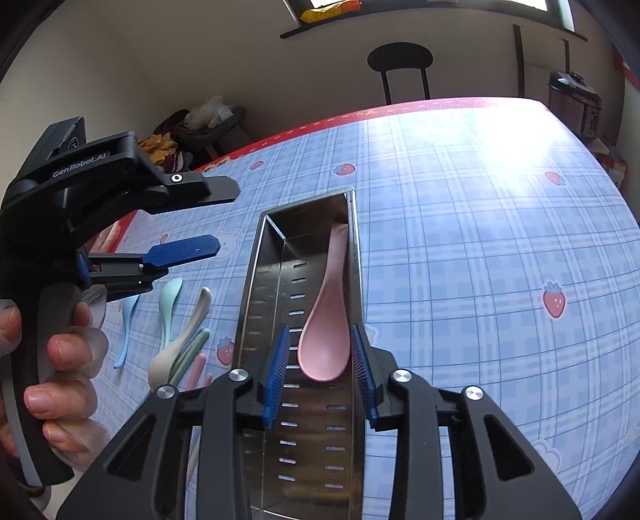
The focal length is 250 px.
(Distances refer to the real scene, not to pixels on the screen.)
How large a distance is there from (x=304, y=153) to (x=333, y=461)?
387 millimetres

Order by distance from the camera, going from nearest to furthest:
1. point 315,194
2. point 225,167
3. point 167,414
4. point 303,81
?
point 167,414
point 315,194
point 225,167
point 303,81

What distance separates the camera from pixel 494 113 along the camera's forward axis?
257 millimetres

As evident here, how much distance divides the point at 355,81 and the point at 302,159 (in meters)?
0.842

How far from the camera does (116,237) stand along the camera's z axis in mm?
583

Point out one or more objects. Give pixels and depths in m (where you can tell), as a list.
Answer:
- blue spoon (126, 328): 0.302 m
- mint spoon (168, 304): 0.274 m
- pink spoon (326, 320): 0.179 m
- long steel tray (256, 272): 0.208 m
- cooker (572, 100)
- black stool (400, 60)

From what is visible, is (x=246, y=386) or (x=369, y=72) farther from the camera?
(x=369, y=72)

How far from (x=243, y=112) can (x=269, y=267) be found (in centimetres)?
103.0

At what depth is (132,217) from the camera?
1.992 ft

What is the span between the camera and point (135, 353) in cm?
27.5

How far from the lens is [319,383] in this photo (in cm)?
17.2

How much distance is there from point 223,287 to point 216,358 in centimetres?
8.3

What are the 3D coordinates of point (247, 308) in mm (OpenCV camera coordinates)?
(-56, 34, 189)

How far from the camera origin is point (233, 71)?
32.76 inches

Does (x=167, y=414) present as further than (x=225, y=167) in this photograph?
No

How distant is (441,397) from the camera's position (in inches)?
2.63

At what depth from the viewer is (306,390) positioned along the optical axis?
172 mm

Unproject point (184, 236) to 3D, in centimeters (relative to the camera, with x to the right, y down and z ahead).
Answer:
(-22.4, -5.0, 37.0)
